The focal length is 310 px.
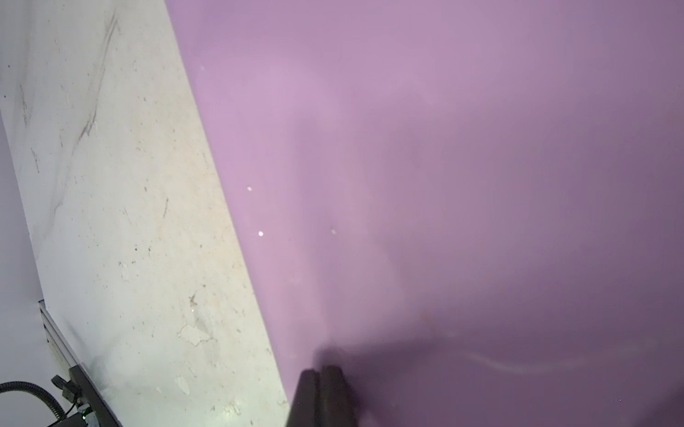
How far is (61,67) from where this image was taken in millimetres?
205

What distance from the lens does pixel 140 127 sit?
0.15 meters

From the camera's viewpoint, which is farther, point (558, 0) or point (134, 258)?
point (134, 258)

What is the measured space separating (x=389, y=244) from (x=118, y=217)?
0.646 ft

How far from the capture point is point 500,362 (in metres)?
0.07

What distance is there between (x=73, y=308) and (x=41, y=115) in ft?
0.67

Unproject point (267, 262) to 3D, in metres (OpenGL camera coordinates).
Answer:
(-0.027, -0.016, -0.109)

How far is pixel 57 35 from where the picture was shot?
7.76 inches

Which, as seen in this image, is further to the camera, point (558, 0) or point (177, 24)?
point (177, 24)

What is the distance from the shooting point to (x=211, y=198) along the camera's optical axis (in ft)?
0.40

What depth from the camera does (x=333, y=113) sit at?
7.3 cm

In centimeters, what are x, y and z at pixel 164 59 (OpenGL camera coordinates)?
(-7.4, 6.0, -12.1)

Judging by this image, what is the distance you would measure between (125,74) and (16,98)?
1.054 ft

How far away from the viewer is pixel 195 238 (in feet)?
0.45

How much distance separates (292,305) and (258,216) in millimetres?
31

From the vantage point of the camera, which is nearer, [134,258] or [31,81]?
[134,258]

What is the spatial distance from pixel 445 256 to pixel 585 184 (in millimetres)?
28

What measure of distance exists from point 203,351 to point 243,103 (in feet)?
0.41

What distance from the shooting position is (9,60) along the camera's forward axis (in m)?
0.31

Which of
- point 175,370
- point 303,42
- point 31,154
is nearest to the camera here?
point 303,42

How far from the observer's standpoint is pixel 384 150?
70 millimetres

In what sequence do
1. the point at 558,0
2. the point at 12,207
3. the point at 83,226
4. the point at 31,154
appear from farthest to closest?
the point at 12,207 → the point at 31,154 → the point at 83,226 → the point at 558,0

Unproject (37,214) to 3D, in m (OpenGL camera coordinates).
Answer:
(-0.394, -0.001, -0.370)
